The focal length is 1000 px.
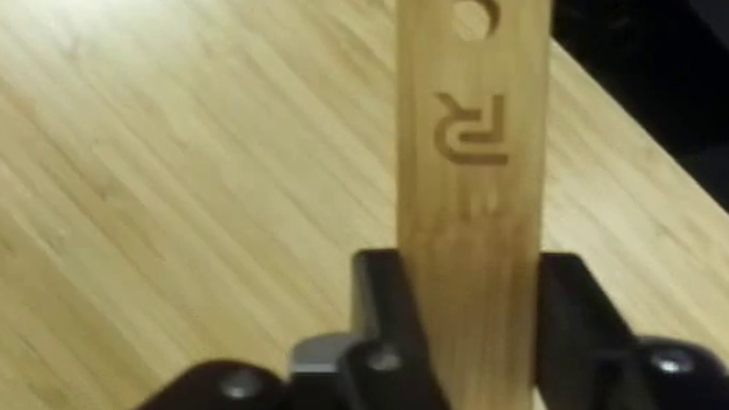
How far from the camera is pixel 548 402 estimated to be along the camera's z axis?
163 millimetres

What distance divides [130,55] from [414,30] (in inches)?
6.36

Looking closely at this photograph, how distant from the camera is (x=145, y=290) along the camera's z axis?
0.950ft

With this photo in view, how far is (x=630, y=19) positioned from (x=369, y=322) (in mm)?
286

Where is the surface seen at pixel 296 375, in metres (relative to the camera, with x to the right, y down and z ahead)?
(-0.009, 0.023, 0.132)

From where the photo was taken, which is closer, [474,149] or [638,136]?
[474,149]

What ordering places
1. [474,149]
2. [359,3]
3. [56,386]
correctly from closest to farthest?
1. [474,149]
2. [56,386]
3. [359,3]

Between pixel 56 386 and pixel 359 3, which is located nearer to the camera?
pixel 56 386

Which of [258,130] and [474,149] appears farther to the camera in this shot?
[258,130]

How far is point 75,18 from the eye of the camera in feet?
0.969

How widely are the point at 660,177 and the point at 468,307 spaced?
0.543 feet

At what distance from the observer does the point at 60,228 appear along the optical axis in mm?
289

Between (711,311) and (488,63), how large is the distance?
181 millimetres

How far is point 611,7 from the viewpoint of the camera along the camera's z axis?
397 mm

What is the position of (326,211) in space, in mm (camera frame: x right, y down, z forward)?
(-12, 2, 298)

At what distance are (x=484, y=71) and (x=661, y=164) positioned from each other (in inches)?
6.64

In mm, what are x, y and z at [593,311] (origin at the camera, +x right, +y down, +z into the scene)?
(33, 15, 147)

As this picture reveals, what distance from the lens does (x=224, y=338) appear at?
0.954 feet

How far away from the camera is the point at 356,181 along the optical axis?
300 millimetres

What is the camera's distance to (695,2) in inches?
15.00

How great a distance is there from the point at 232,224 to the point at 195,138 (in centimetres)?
2.8

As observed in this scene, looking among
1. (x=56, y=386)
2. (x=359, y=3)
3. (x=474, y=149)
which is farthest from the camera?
(x=359, y=3)

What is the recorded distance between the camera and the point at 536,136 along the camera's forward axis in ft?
0.521
